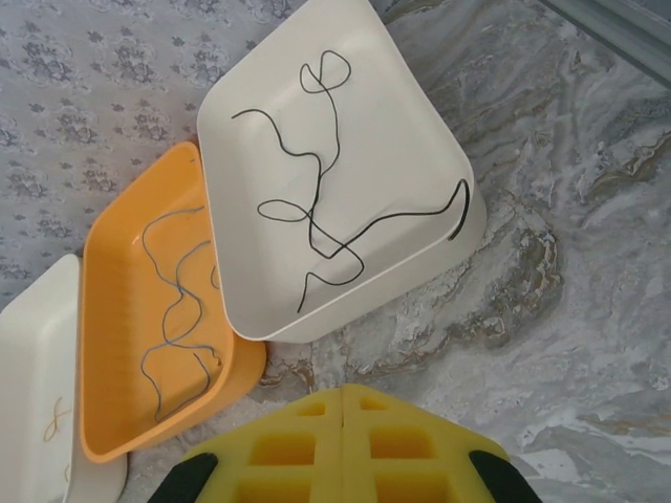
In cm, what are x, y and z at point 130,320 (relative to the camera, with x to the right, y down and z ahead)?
(-29.1, 9.6, 57.3)

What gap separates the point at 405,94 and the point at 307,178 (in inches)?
5.69

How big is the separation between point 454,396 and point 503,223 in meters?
0.150

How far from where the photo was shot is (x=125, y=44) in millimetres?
462

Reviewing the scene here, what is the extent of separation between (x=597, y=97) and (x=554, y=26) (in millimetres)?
95

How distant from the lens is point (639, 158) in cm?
30.9

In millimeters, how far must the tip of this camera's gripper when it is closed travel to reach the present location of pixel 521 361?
261

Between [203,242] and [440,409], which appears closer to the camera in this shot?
[440,409]

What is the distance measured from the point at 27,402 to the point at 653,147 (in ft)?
2.871

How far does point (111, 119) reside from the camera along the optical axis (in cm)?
52.2

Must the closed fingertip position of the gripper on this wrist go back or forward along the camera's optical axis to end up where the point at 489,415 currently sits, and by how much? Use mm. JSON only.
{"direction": "forward", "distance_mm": 215}

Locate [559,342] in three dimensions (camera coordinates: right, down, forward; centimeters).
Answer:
(16.4, 6.6, 29.9)

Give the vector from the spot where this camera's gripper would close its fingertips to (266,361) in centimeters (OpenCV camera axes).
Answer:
(-7.6, 8.2, 34.7)

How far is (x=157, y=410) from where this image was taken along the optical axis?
1.640 feet

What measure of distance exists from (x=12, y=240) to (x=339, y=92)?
0.530 m

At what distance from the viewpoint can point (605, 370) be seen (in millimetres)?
279

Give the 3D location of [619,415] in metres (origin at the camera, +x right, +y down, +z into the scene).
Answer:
(0.186, 0.108, 0.267)

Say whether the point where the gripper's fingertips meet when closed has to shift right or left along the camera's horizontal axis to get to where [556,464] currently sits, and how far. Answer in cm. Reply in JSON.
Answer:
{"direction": "right", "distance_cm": 14.9}

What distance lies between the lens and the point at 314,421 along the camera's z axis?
7.4cm

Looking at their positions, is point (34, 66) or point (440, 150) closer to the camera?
point (440, 150)

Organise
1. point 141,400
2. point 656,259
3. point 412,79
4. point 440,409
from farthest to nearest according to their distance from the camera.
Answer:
point 141,400, point 412,79, point 440,409, point 656,259

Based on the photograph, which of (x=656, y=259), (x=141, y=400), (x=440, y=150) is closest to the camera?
(x=656, y=259)

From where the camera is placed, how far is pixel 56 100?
48.0cm

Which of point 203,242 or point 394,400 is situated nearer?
point 394,400

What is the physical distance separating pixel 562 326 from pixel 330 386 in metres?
0.207

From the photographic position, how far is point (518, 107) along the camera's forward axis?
37.6 cm

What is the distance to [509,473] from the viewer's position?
5.8 cm
